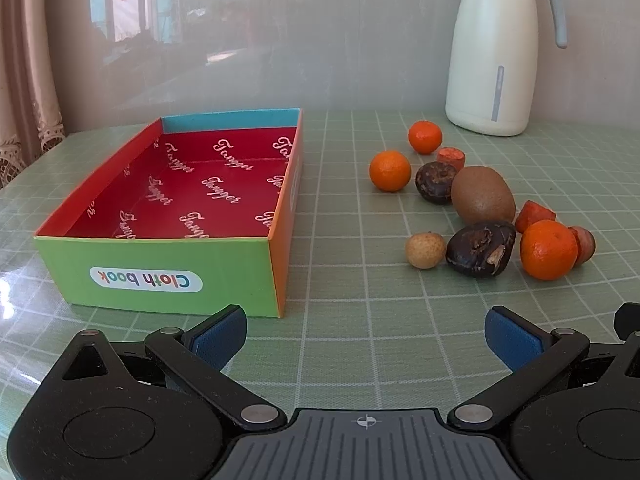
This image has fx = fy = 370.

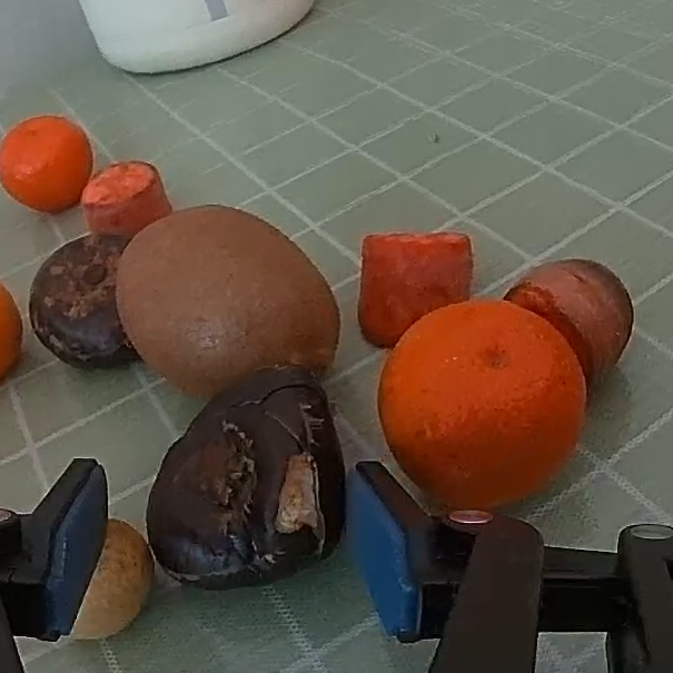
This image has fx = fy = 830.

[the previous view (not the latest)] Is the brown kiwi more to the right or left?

Right.

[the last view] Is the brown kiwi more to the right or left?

Left.

